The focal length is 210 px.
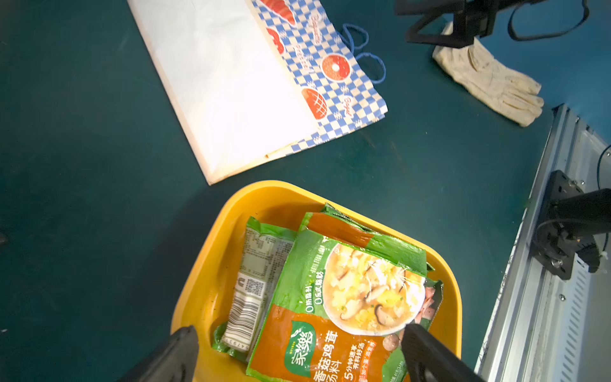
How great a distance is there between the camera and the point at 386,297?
0.184m

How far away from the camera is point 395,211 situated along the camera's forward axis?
0.976 ft

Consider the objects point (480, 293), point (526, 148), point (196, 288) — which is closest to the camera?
point (196, 288)

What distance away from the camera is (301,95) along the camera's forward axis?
269mm

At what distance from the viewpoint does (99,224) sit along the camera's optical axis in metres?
0.207

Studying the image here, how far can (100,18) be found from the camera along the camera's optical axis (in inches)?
10.48

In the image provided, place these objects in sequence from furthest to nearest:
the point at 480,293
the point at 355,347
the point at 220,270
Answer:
the point at 480,293 → the point at 220,270 → the point at 355,347

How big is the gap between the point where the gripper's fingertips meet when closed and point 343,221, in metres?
0.106

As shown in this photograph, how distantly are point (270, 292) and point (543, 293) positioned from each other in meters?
0.421

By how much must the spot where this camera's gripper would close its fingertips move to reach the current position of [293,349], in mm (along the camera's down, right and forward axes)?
(64, -8, 81)

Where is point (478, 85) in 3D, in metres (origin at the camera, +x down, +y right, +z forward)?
(-0.216, 0.349, 0.424)

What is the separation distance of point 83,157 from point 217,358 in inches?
9.05

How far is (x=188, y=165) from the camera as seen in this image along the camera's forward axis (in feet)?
0.801

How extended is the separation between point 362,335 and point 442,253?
7.37 inches

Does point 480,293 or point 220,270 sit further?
point 480,293

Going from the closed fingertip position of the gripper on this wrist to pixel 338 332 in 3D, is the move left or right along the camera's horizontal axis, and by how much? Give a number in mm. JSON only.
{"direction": "right", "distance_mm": 30}

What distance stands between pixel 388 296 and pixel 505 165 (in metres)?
0.381

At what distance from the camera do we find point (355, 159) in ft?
0.997

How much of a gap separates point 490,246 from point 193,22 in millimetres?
511

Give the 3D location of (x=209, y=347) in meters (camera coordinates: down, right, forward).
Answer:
(0.122, -0.083, 0.191)

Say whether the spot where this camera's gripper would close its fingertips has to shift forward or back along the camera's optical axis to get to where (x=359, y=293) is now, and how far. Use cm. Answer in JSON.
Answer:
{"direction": "forward", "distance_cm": 8.6}

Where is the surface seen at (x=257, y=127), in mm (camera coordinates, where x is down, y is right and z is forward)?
(-82, -54, 253)

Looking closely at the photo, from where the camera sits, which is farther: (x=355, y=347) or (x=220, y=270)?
(x=220, y=270)

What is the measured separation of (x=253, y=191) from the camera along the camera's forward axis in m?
0.186

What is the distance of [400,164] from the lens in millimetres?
323

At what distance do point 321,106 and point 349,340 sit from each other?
0.886 ft

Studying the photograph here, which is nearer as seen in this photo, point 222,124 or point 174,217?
point 174,217
